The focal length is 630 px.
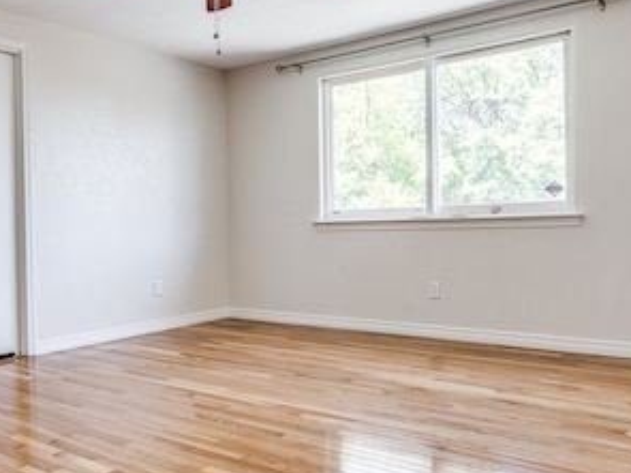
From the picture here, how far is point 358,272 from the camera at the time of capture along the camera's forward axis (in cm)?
510

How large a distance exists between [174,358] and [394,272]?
6.05 ft

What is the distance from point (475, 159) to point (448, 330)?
1210 millimetres

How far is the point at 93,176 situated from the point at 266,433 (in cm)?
268

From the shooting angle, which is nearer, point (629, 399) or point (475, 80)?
point (629, 399)

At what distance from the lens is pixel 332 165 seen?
5321 millimetres

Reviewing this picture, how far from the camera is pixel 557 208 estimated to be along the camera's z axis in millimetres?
4401

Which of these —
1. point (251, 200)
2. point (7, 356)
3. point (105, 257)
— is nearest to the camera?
point (7, 356)

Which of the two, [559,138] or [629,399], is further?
[559,138]

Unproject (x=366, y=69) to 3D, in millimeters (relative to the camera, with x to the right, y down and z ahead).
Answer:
(351, -1296, 5045)

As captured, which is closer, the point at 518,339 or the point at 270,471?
the point at 270,471

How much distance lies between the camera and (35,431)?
2447 mm

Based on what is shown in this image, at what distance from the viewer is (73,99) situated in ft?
14.0

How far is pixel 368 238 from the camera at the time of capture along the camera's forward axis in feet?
16.6

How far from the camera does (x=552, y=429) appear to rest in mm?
2783

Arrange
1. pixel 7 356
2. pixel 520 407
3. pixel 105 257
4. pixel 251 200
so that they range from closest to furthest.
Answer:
pixel 520 407 → pixel 7 356 → pixel 105 257 → pixel 251 200

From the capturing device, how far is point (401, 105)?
4977 millimetres

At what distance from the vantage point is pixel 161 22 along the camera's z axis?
14.0 feet

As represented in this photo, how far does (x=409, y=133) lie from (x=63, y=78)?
8.48ft

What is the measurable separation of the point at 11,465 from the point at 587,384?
2.81 m

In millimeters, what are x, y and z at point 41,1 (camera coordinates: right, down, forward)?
(-1709, -1477, 3637)

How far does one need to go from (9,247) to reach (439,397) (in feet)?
9.11

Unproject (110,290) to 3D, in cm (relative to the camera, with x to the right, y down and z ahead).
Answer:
(-157, 41, 458)
